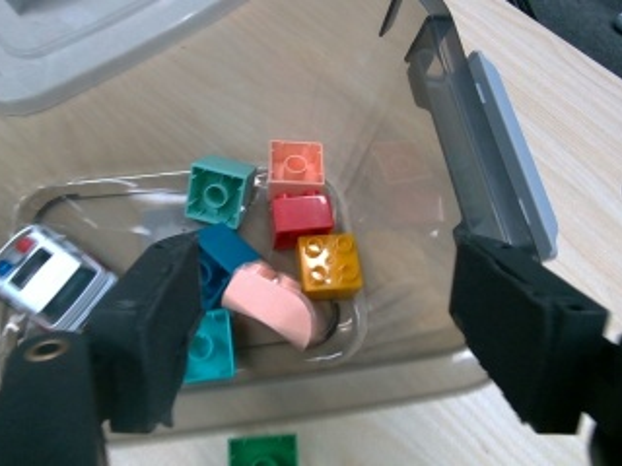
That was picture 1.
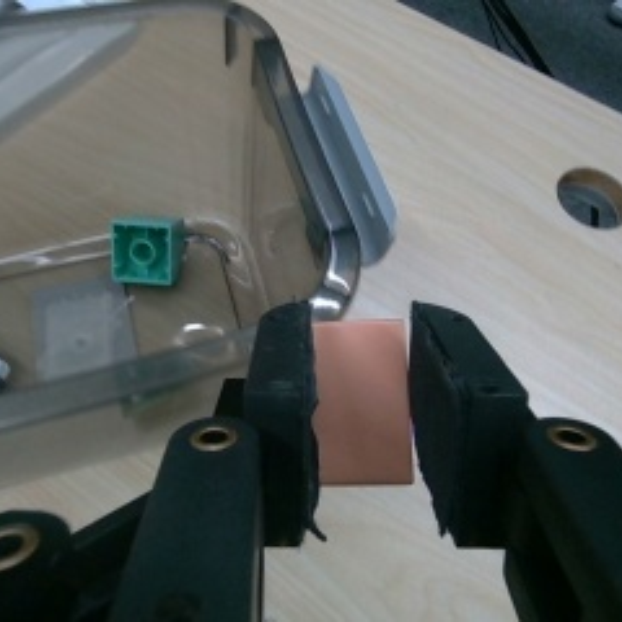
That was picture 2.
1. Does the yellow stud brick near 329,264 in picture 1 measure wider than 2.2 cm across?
yes
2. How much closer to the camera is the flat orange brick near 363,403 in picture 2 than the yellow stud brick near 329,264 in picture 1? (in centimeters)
12.4 cm
